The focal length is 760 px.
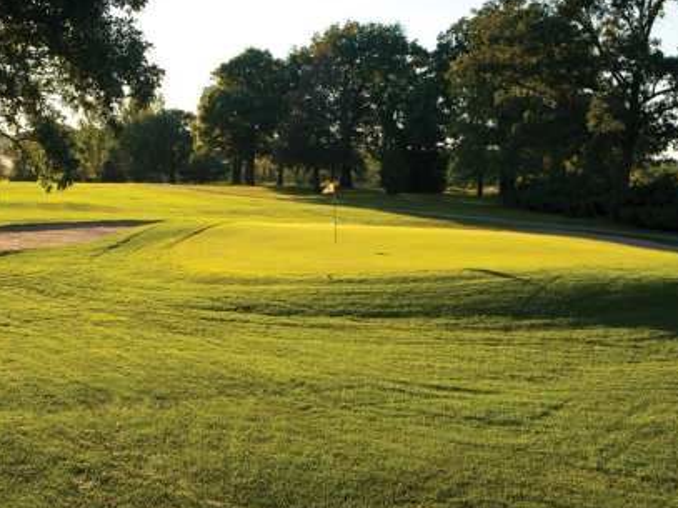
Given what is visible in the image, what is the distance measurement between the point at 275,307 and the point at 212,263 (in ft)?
13.2

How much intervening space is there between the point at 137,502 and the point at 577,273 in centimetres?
1012

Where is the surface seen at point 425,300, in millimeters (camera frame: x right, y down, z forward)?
(1391, 747, 12309)

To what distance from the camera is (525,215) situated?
43.0m

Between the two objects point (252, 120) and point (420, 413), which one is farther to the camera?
point (252, 120)

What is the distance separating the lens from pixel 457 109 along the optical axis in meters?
55.5

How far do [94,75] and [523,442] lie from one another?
22.5 feet

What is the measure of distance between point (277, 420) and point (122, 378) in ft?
7.08

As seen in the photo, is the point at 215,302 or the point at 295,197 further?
the point at 295,197

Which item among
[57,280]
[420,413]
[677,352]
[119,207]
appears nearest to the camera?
[420,413]

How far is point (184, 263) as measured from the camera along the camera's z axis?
15819mm

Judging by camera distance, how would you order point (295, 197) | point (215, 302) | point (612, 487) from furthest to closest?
point (295, 197) > point (215, 302) > point (612, 487)

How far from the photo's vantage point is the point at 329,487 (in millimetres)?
5732

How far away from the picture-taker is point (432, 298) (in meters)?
12.4

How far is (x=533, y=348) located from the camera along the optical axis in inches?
404

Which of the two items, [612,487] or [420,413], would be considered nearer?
[612,487]

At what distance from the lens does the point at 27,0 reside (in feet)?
30.1

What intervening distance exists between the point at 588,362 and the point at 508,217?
108 ft

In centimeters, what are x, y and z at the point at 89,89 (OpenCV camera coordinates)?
(-352, -232, 1050)

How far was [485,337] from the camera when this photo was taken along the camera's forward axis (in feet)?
35.3

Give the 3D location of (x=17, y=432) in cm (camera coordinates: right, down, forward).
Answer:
(-282, 156, 664)

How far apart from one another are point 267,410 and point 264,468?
1362 millimetres

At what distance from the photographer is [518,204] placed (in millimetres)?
46745
